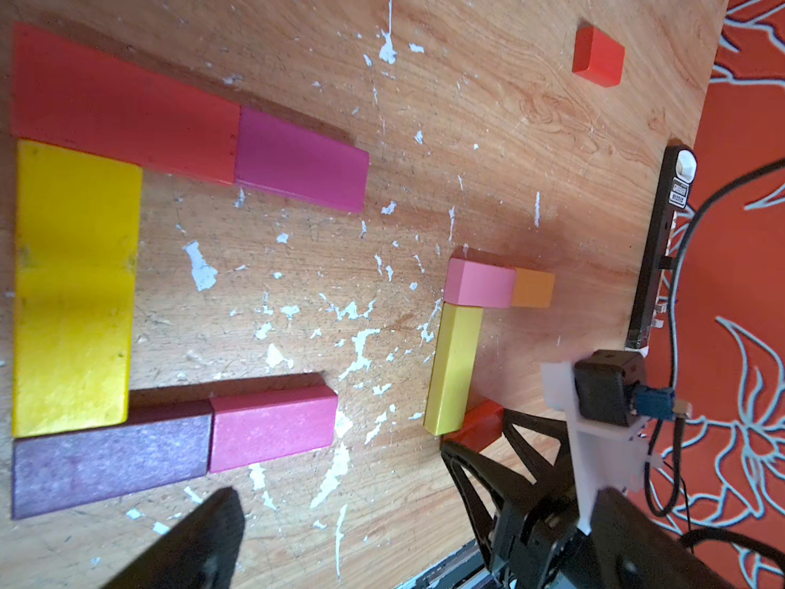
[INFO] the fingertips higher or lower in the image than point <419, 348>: lower
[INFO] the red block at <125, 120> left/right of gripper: left
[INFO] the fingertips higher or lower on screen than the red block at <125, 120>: lower
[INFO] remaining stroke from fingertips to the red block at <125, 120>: 2.7 inches
